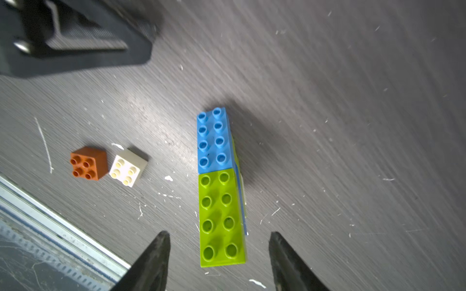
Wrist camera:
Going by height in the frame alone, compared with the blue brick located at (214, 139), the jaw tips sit lower.
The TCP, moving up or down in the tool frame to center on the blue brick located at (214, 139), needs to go 3 centimetres up.
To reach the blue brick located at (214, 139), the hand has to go left.
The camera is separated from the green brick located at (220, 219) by 12 centimetres.
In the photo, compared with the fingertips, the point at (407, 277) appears lower.
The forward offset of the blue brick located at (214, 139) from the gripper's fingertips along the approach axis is 7 centimetres.
